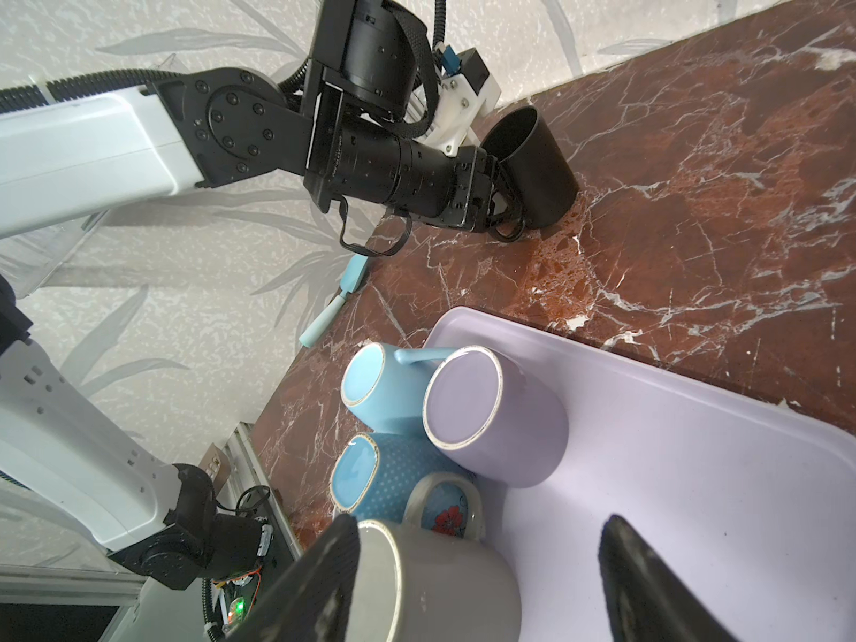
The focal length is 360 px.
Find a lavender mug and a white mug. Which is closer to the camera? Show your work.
Lavender mug: at (495, 422), depth: about 23.3 cm
White mug: at (435, 585), depth: about 20.3 cm
Comparison: 20.3 < 23.3
Closer: white mug
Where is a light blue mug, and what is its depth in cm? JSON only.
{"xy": [388, 373], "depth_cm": 30.5}
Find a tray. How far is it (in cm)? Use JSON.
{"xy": [763, 502], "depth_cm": 20.1}
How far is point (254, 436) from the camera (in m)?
0.644
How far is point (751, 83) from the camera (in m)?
0.343
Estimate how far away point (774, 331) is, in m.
0.239
